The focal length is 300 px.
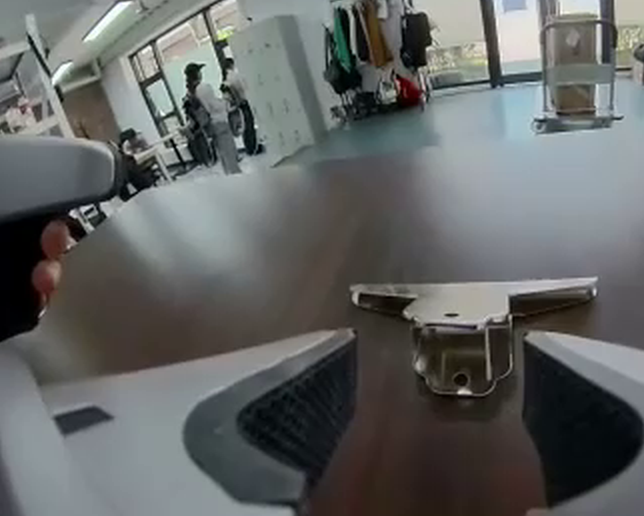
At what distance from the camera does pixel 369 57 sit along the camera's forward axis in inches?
117.01

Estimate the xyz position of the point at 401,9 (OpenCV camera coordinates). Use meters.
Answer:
(0.710, -2.822, 2.643)

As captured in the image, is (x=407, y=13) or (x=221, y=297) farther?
(x=407, y=13)

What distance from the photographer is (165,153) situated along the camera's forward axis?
5768 mm

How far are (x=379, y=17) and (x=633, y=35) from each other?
3350 millimetres

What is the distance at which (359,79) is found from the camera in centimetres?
336.5

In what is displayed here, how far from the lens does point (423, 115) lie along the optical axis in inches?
121.40

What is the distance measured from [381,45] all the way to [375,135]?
3.515ft

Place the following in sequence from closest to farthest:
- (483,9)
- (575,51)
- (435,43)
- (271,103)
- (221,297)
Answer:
(221,297)
(575,51)
(483,9)
(435,43)
(271,103)

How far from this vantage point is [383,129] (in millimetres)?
3174

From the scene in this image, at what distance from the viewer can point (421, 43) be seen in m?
2.651

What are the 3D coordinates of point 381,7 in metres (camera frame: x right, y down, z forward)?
(0.464, -2.773, 2.627)

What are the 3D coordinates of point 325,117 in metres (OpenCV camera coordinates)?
(-0.043, -1.986, 4.111)

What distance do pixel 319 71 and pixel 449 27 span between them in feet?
6.091

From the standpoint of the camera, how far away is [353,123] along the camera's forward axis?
3789 millimetres

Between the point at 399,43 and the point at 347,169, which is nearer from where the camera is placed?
the point at 347,169

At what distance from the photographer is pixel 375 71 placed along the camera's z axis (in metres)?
3.210

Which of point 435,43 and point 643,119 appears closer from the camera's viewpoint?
point 643,119

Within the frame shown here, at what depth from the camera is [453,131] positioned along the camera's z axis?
8.074 feet

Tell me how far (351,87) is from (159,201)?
3468 millimetres

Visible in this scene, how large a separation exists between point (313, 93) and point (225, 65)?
1777 millimetres

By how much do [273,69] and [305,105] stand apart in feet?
2.069

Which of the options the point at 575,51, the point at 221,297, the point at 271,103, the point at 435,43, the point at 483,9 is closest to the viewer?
the point at 221,297
